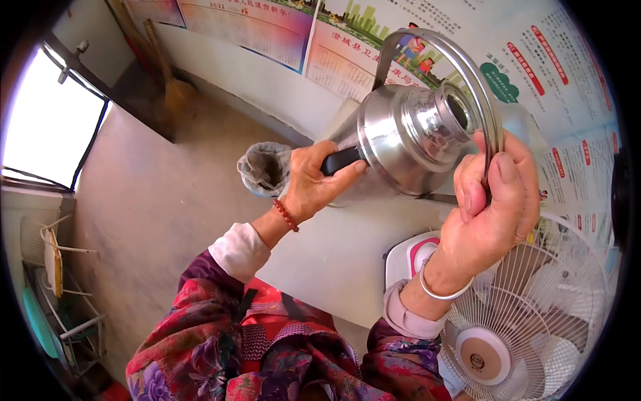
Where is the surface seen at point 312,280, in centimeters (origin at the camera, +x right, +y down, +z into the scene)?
(-0.6, 20.6, 50.2)

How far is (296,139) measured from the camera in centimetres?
115.1

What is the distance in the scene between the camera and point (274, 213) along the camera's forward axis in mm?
268

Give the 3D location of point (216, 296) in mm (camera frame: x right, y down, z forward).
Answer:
(-127, 123, 221)

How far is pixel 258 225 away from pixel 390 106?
0.724ft

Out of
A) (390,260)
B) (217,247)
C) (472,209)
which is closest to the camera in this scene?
(472,209)

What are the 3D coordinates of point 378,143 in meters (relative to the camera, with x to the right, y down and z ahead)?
(0.066, -0.059, 0.200)

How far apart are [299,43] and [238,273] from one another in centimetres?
54.6

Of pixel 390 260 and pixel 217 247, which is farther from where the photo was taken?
pixel 390 260

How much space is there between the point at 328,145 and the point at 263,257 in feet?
0.579

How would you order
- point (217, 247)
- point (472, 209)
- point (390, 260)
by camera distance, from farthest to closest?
1. point (390, 260)
2. point (217, 247)
3. point (472, 209)

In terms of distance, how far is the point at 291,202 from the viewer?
0.255m

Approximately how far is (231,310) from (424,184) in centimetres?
29.9

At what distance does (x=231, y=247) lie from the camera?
0.843 ft

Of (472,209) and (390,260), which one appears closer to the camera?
(472,209)

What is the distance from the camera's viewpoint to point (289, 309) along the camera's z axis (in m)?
0.434

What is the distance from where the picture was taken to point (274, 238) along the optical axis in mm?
272

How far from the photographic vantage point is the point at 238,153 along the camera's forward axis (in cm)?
113.8

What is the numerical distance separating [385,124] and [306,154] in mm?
91

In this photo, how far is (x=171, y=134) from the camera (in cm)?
102.2

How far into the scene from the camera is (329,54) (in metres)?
0.421

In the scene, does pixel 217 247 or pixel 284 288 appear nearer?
pixel 217 247

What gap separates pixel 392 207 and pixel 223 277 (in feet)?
1.420
